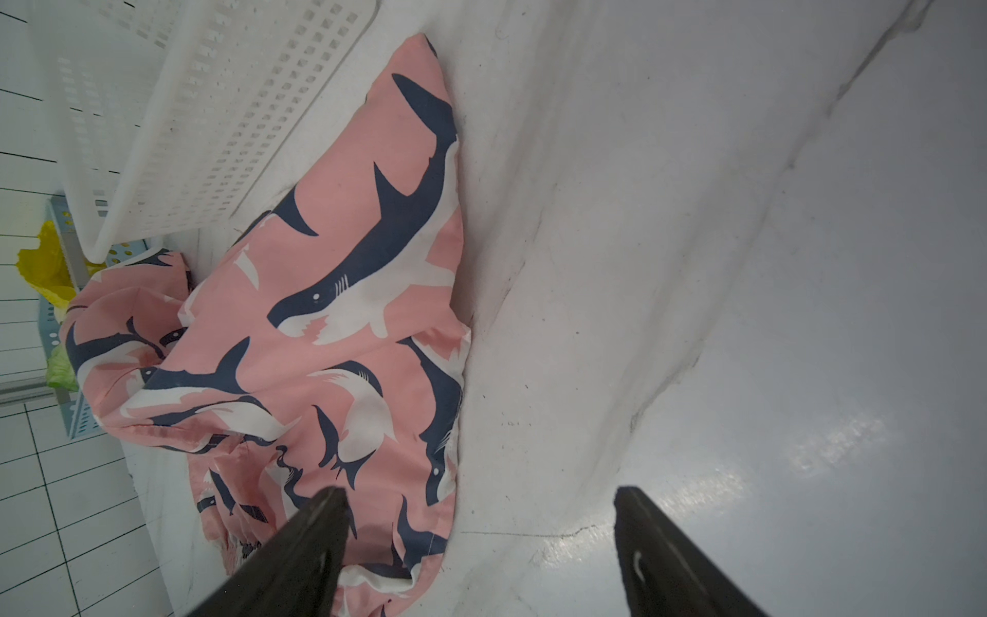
You're trying to reach the white basket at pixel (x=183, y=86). Move left or right?
(A) right (B) left
=> B
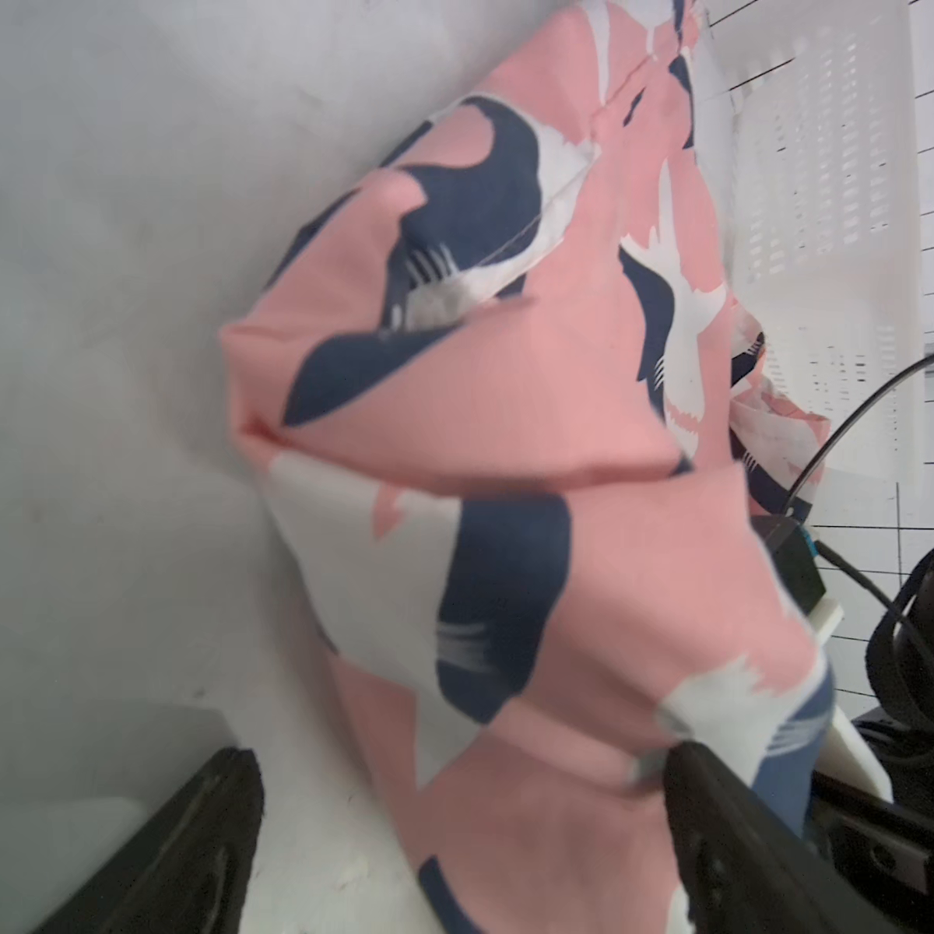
You're trying to reach the white basket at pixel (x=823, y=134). Move left or right?
(A) left (B) right
=> B
